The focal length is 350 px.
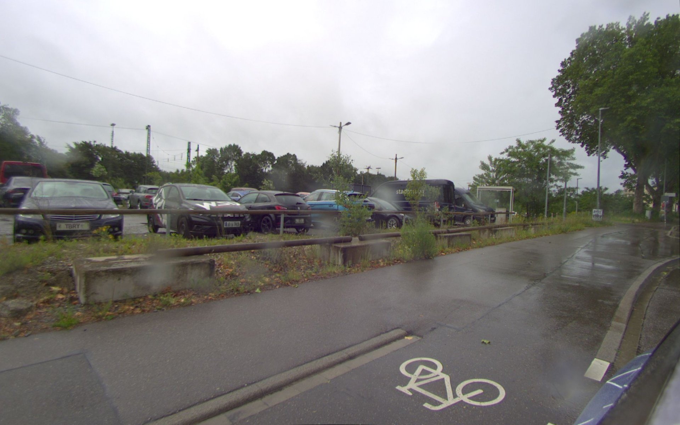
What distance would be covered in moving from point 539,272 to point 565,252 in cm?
389

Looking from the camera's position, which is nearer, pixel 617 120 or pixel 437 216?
pixel 437 216

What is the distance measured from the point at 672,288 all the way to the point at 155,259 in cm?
890

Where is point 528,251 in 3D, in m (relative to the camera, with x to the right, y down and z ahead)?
(5.48, 1.19, 10.00)

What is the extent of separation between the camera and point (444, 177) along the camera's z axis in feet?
54.8

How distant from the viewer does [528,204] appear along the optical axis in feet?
93.8

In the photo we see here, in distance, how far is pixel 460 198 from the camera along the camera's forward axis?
21985 mm

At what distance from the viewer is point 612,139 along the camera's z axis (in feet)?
151

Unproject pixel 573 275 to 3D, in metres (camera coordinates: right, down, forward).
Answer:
(4.69, 1.26, 6.92)

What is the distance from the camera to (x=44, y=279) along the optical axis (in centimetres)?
431

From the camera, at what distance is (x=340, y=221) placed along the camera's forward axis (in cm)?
1040

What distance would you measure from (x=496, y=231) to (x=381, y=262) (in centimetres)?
712

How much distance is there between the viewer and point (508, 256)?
8.78m

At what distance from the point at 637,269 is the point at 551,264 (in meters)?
1.78

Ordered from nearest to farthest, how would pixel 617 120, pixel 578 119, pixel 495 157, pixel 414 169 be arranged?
pixel 414 169 < pixel 495 157 < pixel 617 120 < pixel 578 119

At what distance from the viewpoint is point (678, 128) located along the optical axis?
34304mm

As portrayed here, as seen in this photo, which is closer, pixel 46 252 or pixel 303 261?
pixel 46 252

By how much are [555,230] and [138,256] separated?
57.0 feet

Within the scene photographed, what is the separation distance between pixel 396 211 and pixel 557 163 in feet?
67.8

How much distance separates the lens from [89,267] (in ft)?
13.6

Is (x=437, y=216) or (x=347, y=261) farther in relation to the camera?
(x=437, y=216)

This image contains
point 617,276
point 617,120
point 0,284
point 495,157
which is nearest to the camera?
point 0,284

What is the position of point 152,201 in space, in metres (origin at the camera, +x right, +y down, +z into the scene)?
(-5.51, -0.20, 10.58)
